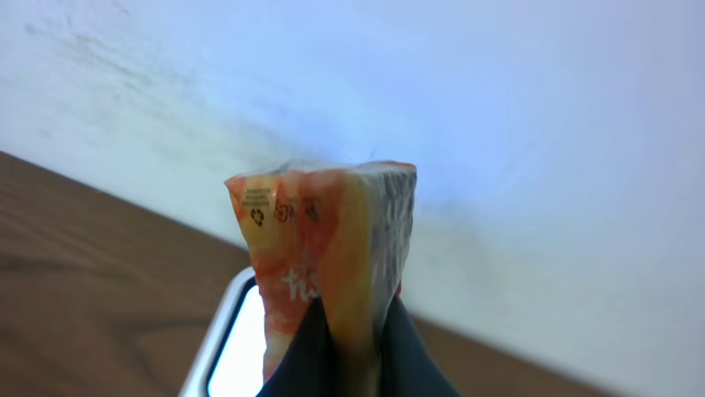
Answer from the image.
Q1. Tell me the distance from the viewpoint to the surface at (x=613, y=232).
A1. The surface at (x=613, y=232) is at a depth of 26.5 cm.

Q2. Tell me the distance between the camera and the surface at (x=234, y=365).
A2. Relative to the camera, the surface at (x=234, y=365) sits at a depth of 21.8 cm.

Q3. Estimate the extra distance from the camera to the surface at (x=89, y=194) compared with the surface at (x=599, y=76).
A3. Along the optical axis, the surface at (x=89, y=194) is offset behind the surface at (x=599, y=76) by 13.8 cm.

